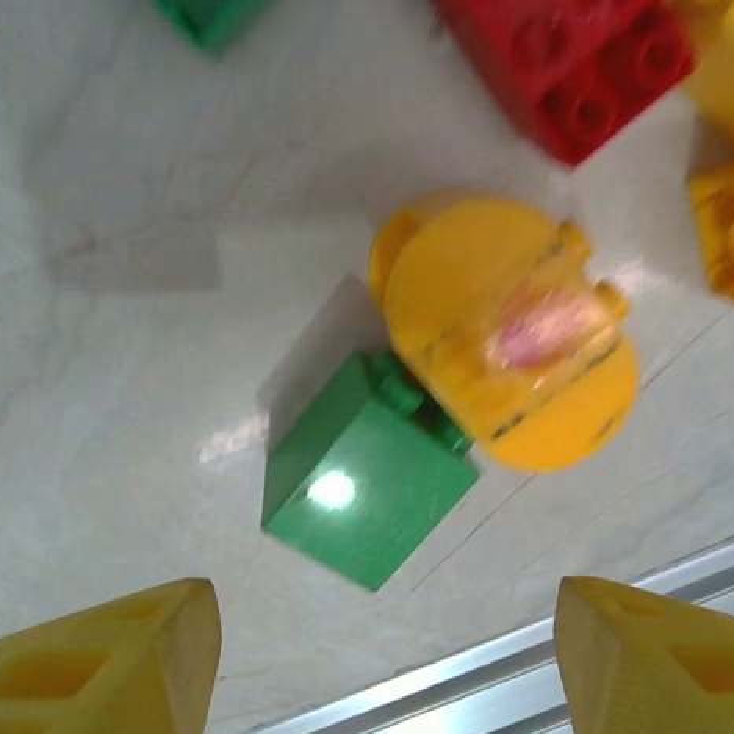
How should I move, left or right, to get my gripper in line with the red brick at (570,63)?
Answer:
Right.
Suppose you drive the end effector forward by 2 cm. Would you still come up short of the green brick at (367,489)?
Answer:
Yes.
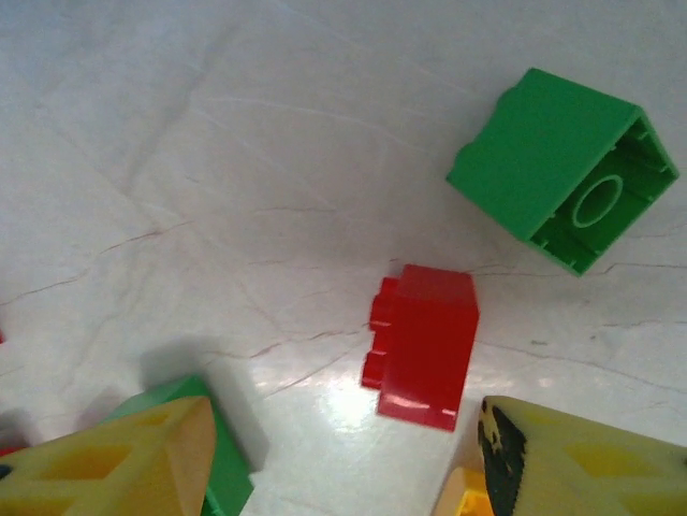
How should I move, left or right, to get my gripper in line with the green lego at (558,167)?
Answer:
Right.
